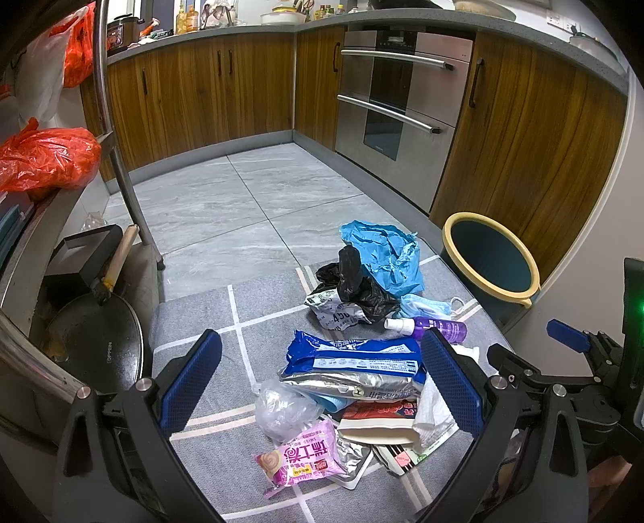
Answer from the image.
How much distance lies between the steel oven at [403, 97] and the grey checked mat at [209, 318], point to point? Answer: The distance is about 32.6 inches.
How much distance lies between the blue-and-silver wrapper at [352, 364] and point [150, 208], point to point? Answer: The distance is about 44.2 inches.
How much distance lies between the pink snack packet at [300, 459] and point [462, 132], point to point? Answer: The distance is about 30.2 inches.
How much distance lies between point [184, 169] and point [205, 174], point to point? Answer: The distance is about 7.8 inches.
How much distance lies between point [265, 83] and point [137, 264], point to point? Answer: The distance is about 46.5 inches.
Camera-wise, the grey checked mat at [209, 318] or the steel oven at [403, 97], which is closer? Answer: Should be the grey checked mat.
